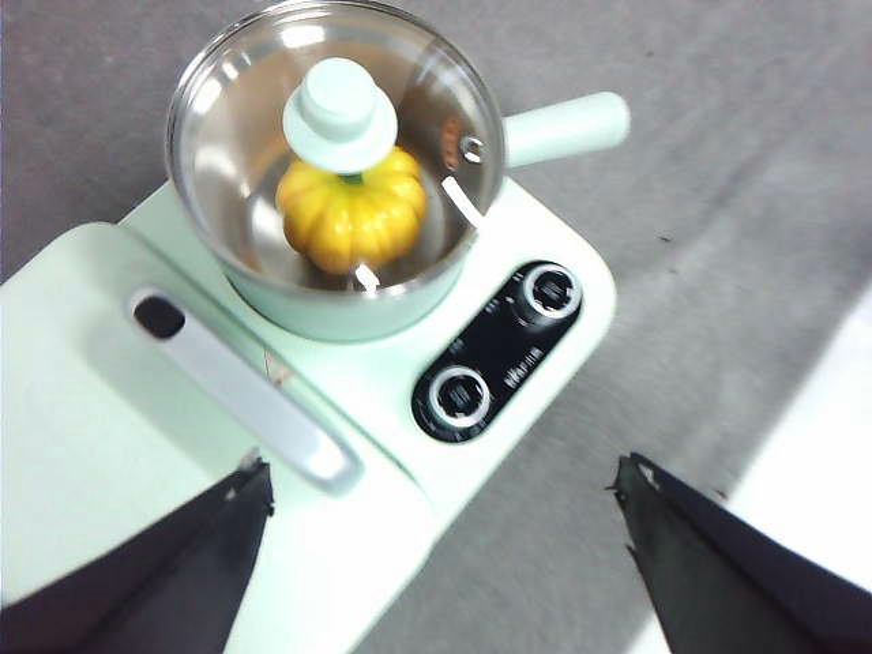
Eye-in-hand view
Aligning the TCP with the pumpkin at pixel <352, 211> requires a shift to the left.
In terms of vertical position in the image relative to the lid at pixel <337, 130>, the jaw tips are further down.
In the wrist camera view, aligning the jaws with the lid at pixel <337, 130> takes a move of 0.047 m to the left and 0.058 m up.
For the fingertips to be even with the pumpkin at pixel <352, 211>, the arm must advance 0.216 m.
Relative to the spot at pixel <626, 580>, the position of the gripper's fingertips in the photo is higher.
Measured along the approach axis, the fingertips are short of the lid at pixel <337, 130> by 0.167 m.
